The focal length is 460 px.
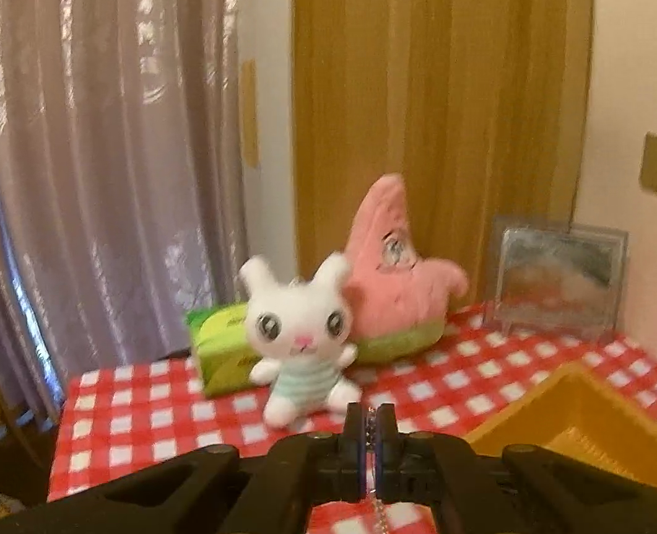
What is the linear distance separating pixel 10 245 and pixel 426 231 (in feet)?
4.24

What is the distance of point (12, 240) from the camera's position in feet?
3.98

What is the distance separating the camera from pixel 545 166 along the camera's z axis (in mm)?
680

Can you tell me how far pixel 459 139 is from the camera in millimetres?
620

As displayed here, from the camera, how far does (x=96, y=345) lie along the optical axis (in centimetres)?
142.7

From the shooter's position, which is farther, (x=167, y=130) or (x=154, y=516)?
(x=167, y=130)

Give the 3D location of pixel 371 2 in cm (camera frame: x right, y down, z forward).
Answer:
(4.6, -33.4, 51.1)

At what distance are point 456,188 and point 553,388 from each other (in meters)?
0.34

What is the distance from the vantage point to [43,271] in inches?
50.48

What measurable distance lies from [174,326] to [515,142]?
1224 mm

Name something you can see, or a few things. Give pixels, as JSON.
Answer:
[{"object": "fine silver chain", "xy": [380, 513]}]

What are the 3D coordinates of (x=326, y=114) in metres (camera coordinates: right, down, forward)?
(-0.006, -0.191, 0.558)

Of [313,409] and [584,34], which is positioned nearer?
[313,409]

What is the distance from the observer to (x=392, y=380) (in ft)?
1.89

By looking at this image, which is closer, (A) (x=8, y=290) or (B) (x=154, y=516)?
(B) (x=154, y=516)

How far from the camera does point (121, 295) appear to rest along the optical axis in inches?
54.80

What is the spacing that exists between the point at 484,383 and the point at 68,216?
1.26 m

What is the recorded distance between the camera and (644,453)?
1.056ft
